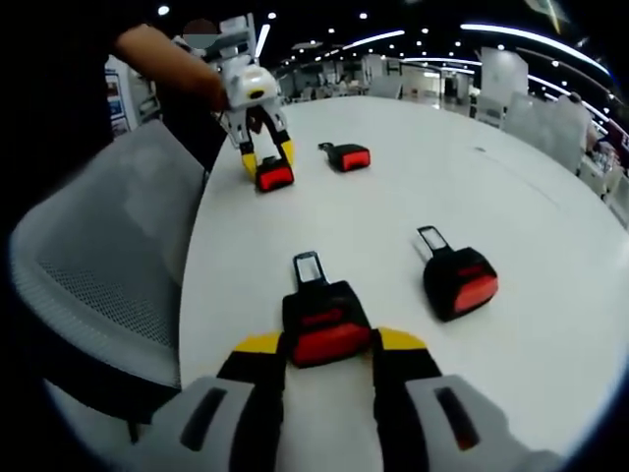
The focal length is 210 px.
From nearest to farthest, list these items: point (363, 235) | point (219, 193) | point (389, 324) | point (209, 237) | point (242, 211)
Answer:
point (389, 324), point (363, 235), point (209, 237), point (242, 211), point (219, 193)

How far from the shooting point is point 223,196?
300 mm

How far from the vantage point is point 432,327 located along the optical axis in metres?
0.119

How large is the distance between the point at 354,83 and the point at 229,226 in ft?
19.628

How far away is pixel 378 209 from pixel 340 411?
7.61 inches

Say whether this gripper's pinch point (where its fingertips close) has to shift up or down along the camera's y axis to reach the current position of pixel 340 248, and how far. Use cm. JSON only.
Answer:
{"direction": "up", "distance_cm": 5.6}

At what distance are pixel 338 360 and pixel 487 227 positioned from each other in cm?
21.0

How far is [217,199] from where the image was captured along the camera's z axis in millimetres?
297

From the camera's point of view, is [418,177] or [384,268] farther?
[418,177]

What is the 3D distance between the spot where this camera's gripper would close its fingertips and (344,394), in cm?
4.1

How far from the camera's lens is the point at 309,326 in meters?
0.107

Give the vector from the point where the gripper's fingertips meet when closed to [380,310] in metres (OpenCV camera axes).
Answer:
(0.038, -0.013, 0.011)

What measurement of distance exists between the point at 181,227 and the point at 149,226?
2.63 inches

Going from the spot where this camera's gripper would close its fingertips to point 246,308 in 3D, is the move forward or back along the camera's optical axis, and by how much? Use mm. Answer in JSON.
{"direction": "forward", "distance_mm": 25}

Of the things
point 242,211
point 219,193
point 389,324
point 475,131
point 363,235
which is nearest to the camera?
point 389,324

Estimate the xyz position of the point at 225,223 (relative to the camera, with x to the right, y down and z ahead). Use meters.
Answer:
(-0.119, -0.022, 0.240)

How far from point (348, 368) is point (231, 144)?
27.47 inches

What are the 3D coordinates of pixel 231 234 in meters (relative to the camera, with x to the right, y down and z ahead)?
(-0.102, -0.008, 0.222)

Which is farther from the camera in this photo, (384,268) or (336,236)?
(336,236)

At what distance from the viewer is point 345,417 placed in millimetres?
87

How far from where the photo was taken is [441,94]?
12.638 feet

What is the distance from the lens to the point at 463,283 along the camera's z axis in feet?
0.353

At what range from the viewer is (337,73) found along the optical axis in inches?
175.64

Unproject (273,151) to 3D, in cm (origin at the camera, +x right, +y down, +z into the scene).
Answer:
(-10.6, -20.0, 42.6)

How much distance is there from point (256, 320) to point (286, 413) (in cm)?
7.3

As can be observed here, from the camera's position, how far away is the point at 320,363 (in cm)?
10.9

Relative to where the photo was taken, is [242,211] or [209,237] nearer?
[209,237]
